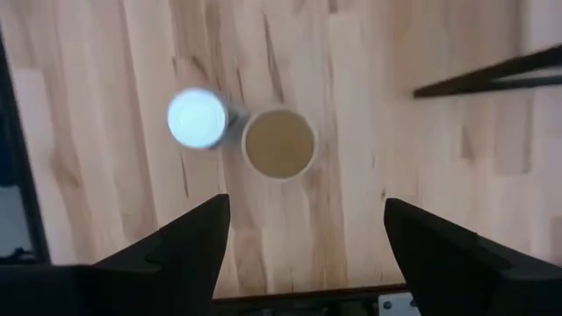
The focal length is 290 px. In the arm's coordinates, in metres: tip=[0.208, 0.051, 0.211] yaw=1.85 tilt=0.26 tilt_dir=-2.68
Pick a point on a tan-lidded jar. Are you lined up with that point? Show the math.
Tan-lidded jar: pixel (278, 142)
Spot straight below the gripper: (303, 169)
Gap right in the image: about -0.018 m
Gap up in the image: about 0.020 m
Image right, in the arm's axes = (cos(yaw), sin(yaw)) = (cos(1.85), sin(1.85)) = (-0.276, 0.961)
Image up, in the arm's axes = (-sin(yaw), cos(yaw)) = (-0.961, -0.276)
Move = gap right * image right + gap up * image up = -0.018 * (-0.276, 0.961) + 0.020 * (-0.961, -0.276) = (-0.014, -0.023) m
Target = tip + move = (0.208, 0.051) + (-0.014, -0.023) = (0.194, 0.028) m
Distance to move = sqrt((-0.014)^2 + (-0.023)^2) = 0.027 m
Lined up (within 0.02 m)? 0.027 >= 0.02, so no
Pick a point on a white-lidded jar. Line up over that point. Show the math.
White-lidded jar: pixel (198, 118)
Spot straight below the gripper: (303, 169)
Gap right in the image: about -0.081 m
Gap up in the image: about 0.038 m
Image right, in the arm's axes = (cos(yaw), sin(yaw)) = (cos(1.85), sin(1.85)) = (-0.276, 0.961)
Image up, in the arm's axes = (-sin(yaw), cos(yaw)) = (-0.961, -0.276)
Move = gap right * image right + gap up * image up = -0.081 * (-0.276, 0.961) + 0.038 * (-0.961, -0.276) = (-0.014, -0.088) m
Target = tip + move = (0.208, 0.051) + (-0.014, -0.088) = (0.194, -0.037) m
Distance to move = sqrt((-0.014)^2 + (-0.088)^2) = 0.089 m
Lined up to begin with (within 0.02 m)? 0.089 >= 0.02, so no
